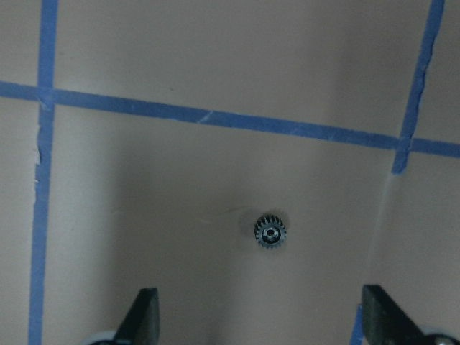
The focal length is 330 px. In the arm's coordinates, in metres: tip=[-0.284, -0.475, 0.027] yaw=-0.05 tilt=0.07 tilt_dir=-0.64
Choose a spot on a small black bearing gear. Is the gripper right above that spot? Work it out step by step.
Small black bearing gear: pixel (270, 233)
Where the gripper would land: (243, 237)
Error right in the image ≈ 0.020 m
Error up in the image ≈ 0.003 m
Image right, in the arm's axes = (cos(yaw), sin(yaw)) = (cos(-0.05), sin(-0.05)) = (0.999, -0.050)
Image up, in the arm's axes = (-sin(yaw), cos(yaw)) = (0.050, 0.999)
Move = error right × image right + error up × image up = 0.020 × (0.999, -0.050) + 0.003 × (0.050, 0.999) = (0.020, 0.002) m
Goal = tip + move = (-0.284, -0.475) + (0.020, 0.002) = (-0.264, -0.473) m
Length of the move = √(0.020² + 0.002²) = 0.02010 m
Lined up (within 0.02 m)? 0.02010 ≥ 0.02, so no
